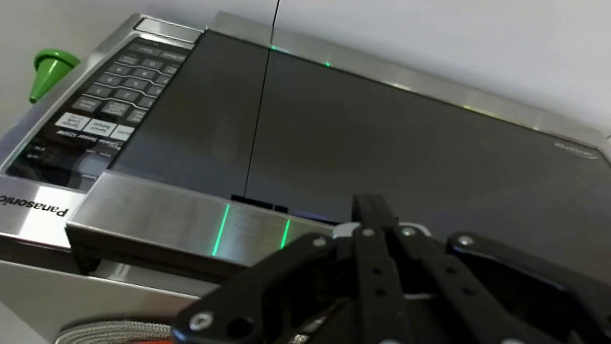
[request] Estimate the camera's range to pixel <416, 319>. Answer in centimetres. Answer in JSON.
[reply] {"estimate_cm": 8.6}
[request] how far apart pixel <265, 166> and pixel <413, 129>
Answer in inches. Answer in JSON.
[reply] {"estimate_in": 6.4}
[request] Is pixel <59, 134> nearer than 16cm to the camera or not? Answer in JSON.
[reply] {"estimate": false}
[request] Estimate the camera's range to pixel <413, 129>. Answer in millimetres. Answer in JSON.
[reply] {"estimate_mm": 345}
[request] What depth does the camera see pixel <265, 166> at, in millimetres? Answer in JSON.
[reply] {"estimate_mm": 266}
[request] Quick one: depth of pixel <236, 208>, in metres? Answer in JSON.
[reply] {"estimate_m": 0.230}
